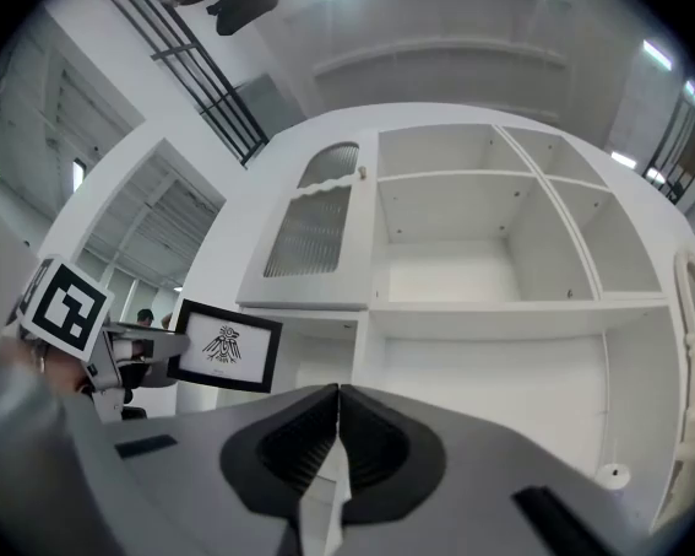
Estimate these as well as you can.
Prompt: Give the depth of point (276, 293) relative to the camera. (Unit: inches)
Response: Roughly 13.3 in.

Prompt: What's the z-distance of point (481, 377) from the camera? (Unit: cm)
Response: The camera is 35.6 cm from point (481, 377).

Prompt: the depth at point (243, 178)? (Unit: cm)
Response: About 156.7 cm from the camera.

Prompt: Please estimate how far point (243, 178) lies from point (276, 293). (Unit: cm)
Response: I get 182.7 cm.

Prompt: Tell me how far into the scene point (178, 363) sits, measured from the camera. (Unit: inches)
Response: Its depth is about 6.9 in.

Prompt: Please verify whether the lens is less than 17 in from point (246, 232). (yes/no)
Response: No.

